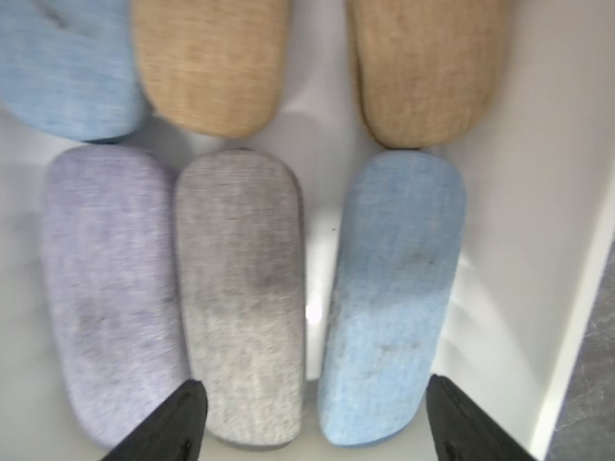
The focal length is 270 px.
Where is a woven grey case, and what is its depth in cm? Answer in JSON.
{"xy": [237, 195], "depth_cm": 11.4}
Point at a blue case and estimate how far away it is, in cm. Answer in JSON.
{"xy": [405, 202], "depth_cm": 11.9}
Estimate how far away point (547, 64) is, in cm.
10.1
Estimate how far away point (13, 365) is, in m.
0.127
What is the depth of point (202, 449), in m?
0.158
